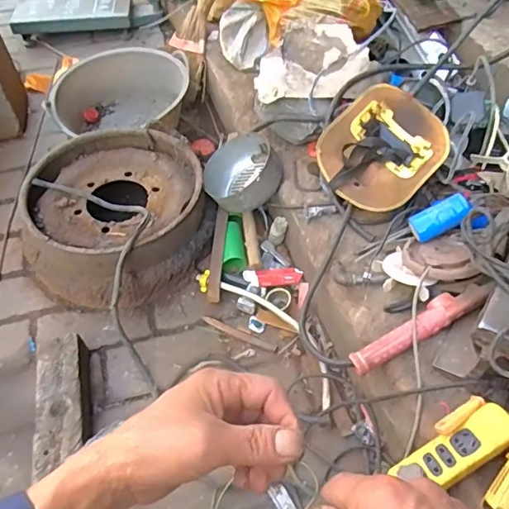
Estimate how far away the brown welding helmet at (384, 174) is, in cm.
96.8
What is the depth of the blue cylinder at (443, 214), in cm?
87.8
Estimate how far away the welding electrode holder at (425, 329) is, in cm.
82.1
